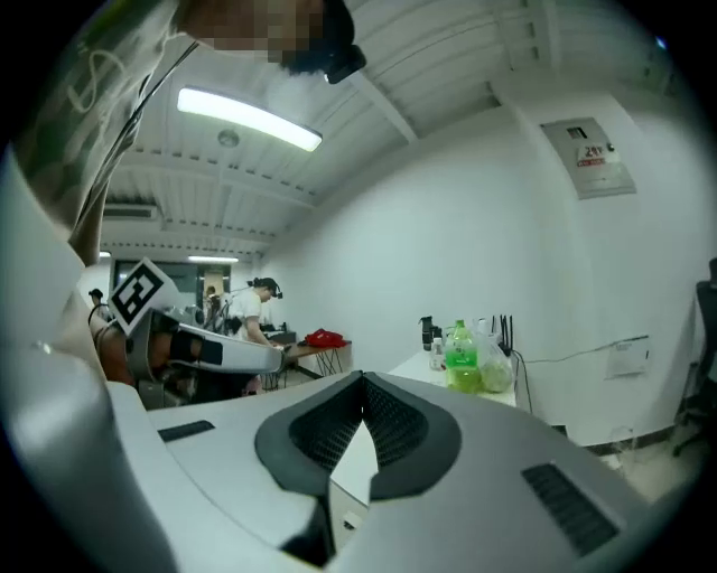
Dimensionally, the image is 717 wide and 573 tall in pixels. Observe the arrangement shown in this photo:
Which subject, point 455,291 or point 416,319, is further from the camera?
point 416,319

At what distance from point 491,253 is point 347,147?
1.83m

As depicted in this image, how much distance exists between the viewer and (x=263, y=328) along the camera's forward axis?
3212 millimetres

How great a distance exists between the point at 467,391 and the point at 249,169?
2.89 m

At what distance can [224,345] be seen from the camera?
0.12 metres

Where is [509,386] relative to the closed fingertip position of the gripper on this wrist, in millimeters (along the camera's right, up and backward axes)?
(545, -299, -356)

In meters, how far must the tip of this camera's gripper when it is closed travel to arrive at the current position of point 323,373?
2.55

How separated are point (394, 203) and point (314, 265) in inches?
57.06

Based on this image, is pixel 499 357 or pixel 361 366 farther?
pixel 361 366

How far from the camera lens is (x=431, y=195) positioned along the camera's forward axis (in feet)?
4.16

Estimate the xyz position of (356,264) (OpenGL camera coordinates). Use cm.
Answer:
(-7.3, 29.7, -186.2)

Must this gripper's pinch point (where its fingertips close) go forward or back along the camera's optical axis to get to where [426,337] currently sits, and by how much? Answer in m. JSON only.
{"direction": "forward", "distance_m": 1.060}

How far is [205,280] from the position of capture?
3.58 meters

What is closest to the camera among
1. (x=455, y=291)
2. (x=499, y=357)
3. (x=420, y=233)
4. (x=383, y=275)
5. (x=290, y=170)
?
(x=499, y=357)

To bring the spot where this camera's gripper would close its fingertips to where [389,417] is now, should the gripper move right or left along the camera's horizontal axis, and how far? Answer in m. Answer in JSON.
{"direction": "right", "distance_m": 0.021}

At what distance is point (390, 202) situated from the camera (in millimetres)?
1553

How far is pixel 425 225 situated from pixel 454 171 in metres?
0.52

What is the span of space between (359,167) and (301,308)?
223.0 cm

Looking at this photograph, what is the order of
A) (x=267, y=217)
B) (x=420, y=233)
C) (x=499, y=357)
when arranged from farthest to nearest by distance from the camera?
(x=267, y=217) → (x=420, y=233) → (x=499, y=357)

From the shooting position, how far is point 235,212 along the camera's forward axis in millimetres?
2430

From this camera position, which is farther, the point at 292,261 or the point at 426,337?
the point at 292,261

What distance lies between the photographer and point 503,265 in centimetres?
94.5

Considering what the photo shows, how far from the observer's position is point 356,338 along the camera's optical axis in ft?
6.15

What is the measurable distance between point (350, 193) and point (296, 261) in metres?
1.50

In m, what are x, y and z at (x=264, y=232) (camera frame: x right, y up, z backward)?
(-2.114, 1.276, -3.247)

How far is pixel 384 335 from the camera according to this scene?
1620mm

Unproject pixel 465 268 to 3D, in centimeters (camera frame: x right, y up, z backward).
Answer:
(74.3, 17.1, -112.6)
